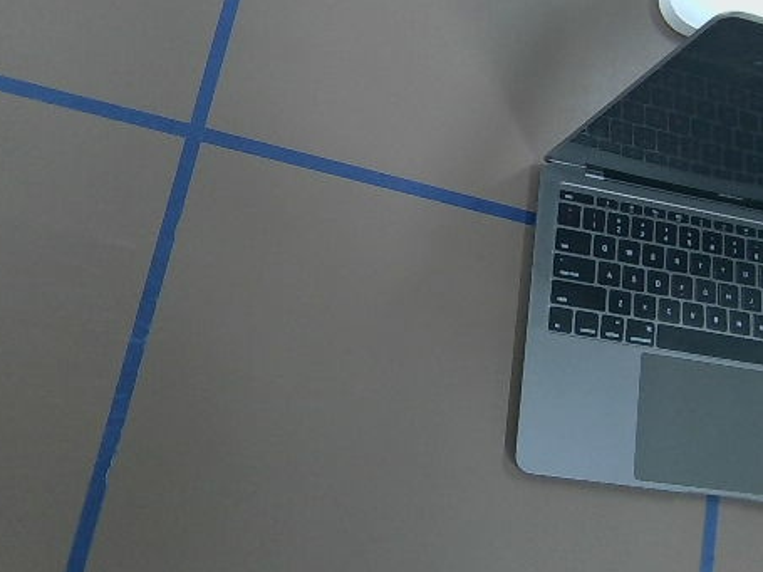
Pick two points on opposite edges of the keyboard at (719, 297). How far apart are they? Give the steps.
True span ≈ 10.4 cm
Opposite edges: (711, 356), (732, 220)
Span in the image = √((732 - 711)² + (356 - 220)²) = 138 px
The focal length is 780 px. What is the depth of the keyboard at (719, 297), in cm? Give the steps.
Depth = focal length · true span / span in the image = 780 · 10.4 / 138 = 58.8 cm
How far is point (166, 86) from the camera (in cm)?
51.3
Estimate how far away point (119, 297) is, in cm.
48.0
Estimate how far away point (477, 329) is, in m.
0.529
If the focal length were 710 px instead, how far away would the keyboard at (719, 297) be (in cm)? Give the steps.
Depth = focal length · true span / span in the image = 710 · 10.4 / 138 = 53.5 cm
